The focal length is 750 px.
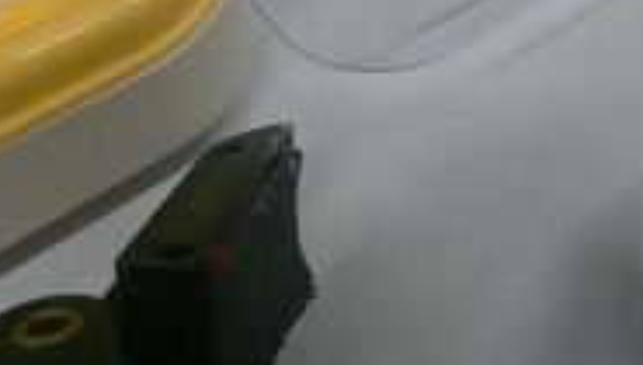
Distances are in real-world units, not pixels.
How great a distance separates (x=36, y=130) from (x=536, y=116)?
0.247 feet

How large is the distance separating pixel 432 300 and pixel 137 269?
5.3 centimetres

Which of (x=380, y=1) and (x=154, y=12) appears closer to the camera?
(x=154, y=12)

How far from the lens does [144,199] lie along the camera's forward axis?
0.417ft

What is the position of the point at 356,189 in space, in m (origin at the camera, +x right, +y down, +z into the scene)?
(0.006, 0.001, 0.121)

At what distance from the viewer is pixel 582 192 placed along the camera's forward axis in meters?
0.12

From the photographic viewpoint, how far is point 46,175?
0.11m

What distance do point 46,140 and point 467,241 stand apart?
6.1 cm

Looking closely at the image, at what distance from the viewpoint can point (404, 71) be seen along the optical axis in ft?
0.43

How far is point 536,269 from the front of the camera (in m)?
0.11

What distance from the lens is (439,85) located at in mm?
128

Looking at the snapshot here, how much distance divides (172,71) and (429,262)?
0.05 metres

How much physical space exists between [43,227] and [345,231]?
0.158 feet

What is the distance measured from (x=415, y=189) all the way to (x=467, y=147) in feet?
0.04

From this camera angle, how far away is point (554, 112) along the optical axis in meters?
0.12

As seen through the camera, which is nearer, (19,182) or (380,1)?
(19,182)

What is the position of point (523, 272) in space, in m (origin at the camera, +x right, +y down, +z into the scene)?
(0.030, 0.013, 0.110)

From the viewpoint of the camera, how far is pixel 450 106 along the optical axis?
12.6 centimetres

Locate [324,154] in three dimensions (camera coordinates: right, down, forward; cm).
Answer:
(0.1, -0.5, 12.6)

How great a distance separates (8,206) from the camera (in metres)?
0.11
